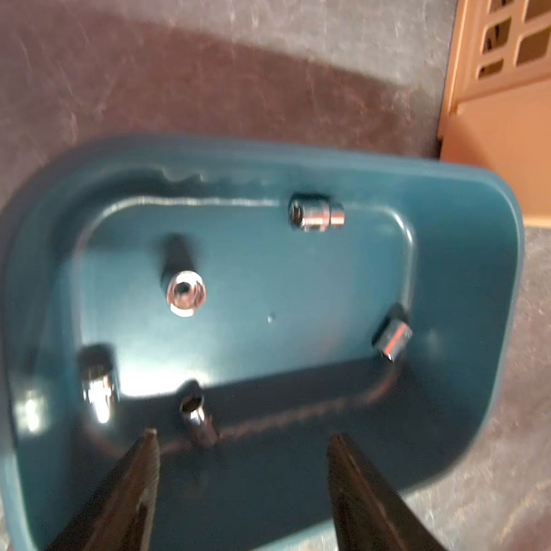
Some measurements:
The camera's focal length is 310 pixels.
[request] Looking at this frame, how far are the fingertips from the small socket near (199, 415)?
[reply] Around 82 millimetres, I'd say.
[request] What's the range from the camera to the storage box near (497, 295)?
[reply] Somewhere near 179 millimetres.
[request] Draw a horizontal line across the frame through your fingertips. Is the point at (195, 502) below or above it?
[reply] The point at (195, 502) appears below the fingertips in the frame.
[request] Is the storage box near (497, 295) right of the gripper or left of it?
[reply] I'd say right.
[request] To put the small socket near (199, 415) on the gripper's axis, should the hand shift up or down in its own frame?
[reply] You'd move down.
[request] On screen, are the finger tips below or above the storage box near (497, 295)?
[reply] In the frame, the finger tips are below the storage box near (497, 295).
